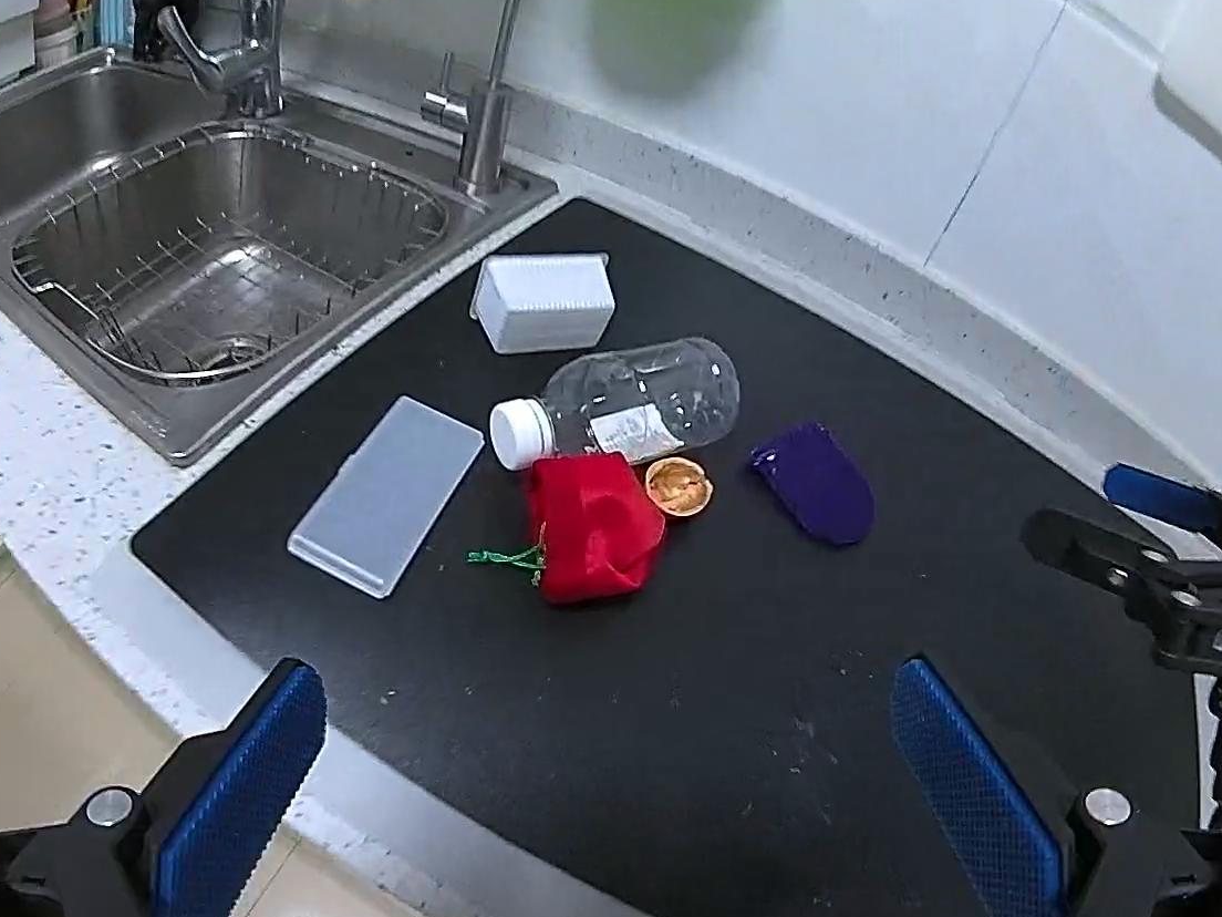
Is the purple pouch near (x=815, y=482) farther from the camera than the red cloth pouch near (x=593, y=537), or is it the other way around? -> The purple pouch.
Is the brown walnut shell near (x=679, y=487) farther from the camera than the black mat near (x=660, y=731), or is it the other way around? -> The brown walnut shell.
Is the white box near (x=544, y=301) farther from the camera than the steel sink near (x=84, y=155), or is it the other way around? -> The steel sink.
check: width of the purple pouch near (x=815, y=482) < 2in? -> No.
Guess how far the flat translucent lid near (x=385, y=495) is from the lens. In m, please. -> 0.300m.
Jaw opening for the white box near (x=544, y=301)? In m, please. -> 0.058m.
